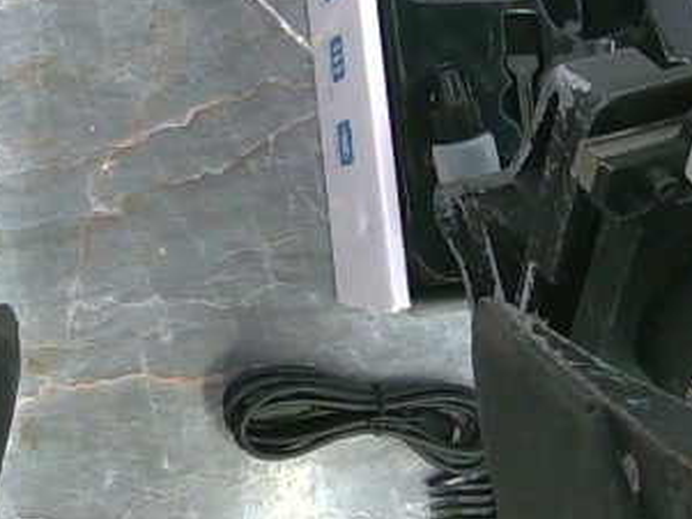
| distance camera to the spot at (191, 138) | 33 centimeters |
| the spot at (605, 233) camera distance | 19 centimeters |
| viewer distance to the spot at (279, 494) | 34 centimeters |
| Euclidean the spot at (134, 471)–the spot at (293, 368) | 7 centimeters |
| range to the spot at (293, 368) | 33 centimeters |
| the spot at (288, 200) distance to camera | 34 centimeters |
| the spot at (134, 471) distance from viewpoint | 33 centimeters |
